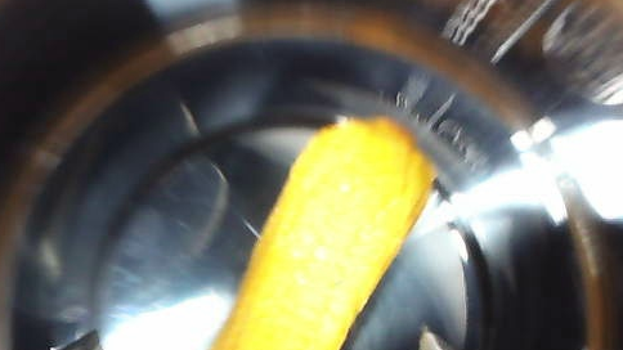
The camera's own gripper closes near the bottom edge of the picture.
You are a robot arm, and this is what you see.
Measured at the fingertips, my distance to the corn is 0.6 inches.
